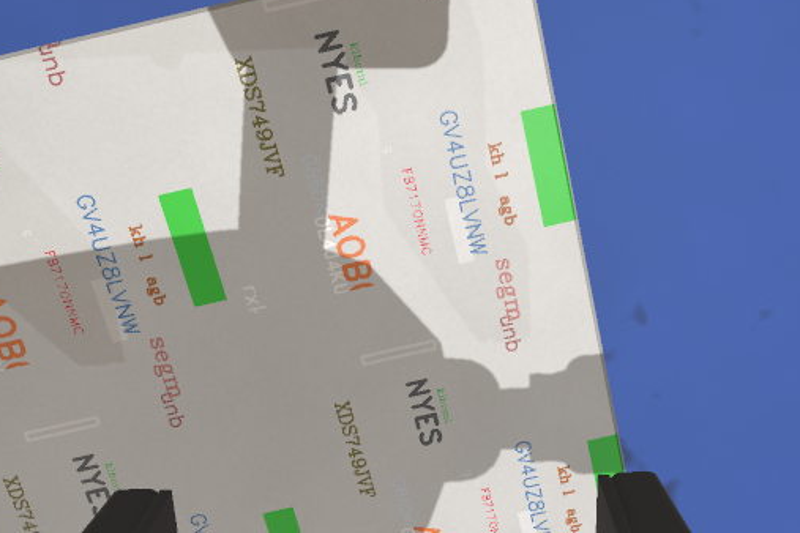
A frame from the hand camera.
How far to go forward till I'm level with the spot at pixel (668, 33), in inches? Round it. I'd say 3 in.
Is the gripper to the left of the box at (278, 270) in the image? Nope
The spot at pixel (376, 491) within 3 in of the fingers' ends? Yep
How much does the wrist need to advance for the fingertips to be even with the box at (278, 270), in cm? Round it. I'd say 3 cm.
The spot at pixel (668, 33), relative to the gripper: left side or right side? Right, no doubt.
